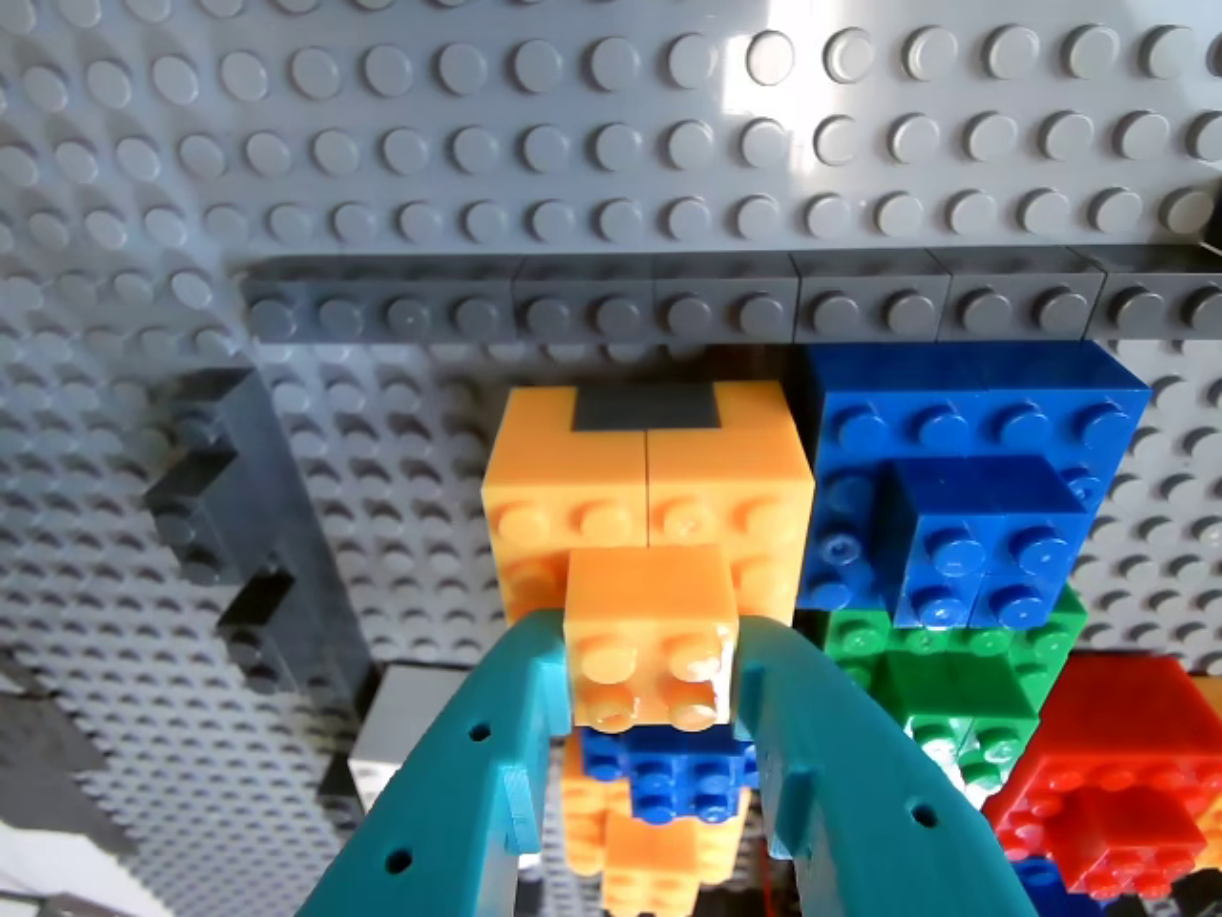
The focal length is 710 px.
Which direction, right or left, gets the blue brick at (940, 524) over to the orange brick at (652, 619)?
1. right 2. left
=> 2.
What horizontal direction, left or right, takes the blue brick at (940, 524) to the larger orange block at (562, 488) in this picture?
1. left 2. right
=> 1.
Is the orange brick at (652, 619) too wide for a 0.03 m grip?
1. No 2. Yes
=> 1.
